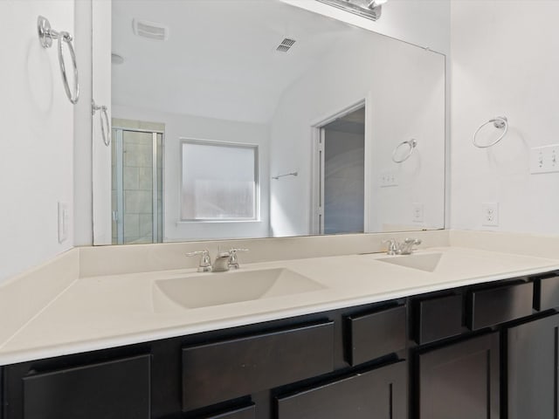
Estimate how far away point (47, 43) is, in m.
0.691
